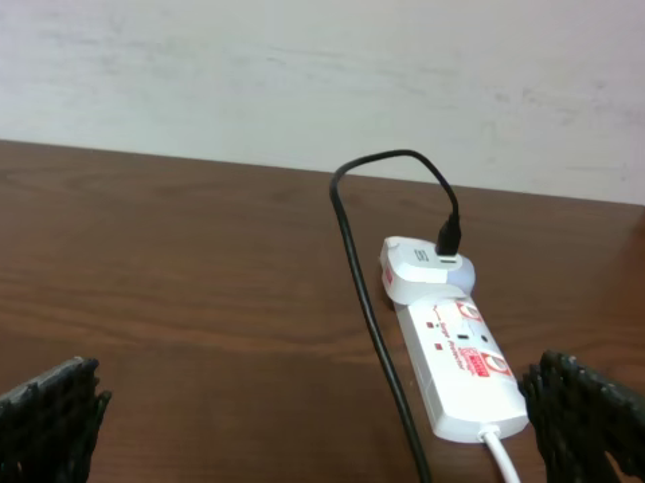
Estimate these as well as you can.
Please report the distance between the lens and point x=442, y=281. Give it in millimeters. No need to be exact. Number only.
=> 340
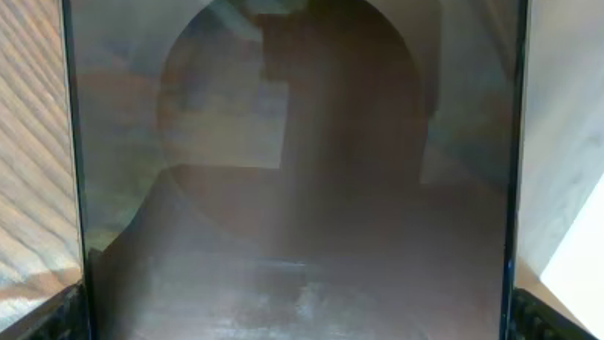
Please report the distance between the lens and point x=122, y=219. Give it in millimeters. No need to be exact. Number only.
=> 90
